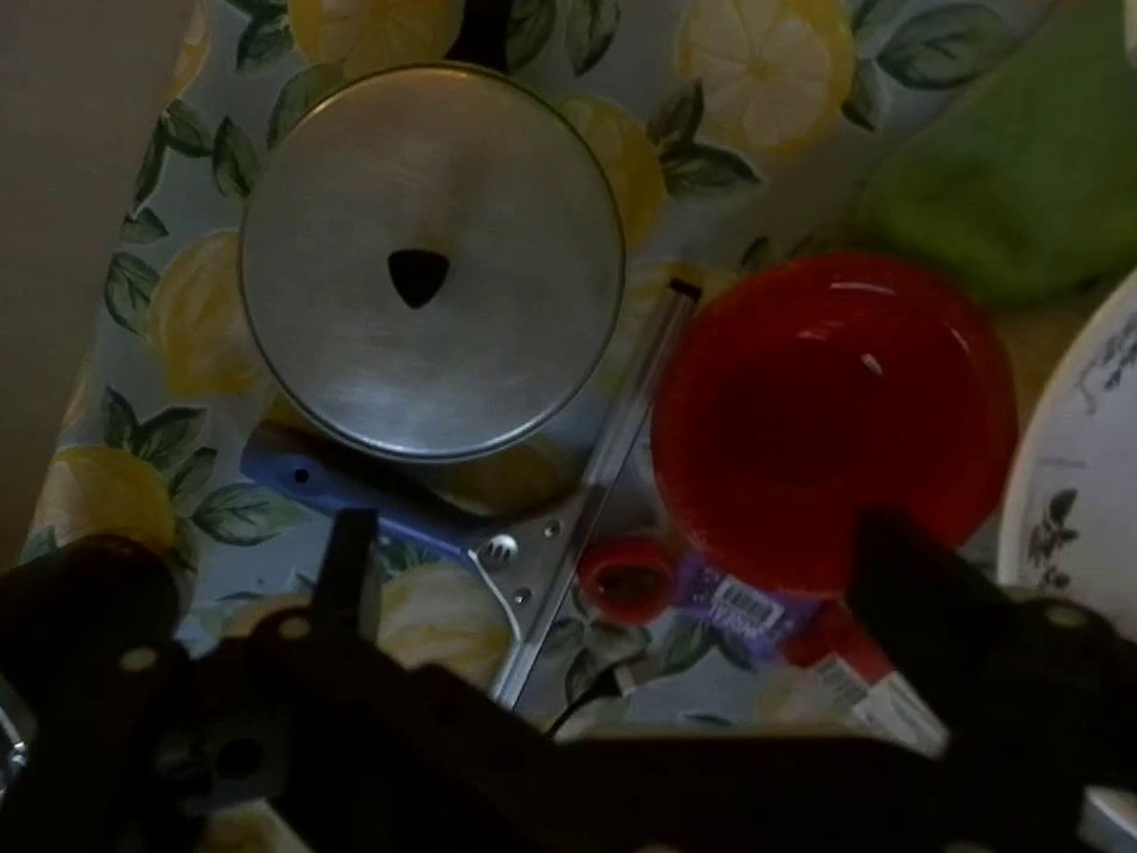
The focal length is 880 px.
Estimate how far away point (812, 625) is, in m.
0.426
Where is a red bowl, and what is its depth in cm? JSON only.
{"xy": [833, 423], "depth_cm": 40.6}
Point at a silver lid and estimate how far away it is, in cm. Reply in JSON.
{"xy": [449, 362], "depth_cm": 31.8}
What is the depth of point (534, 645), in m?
0.446
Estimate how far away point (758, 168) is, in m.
0.396
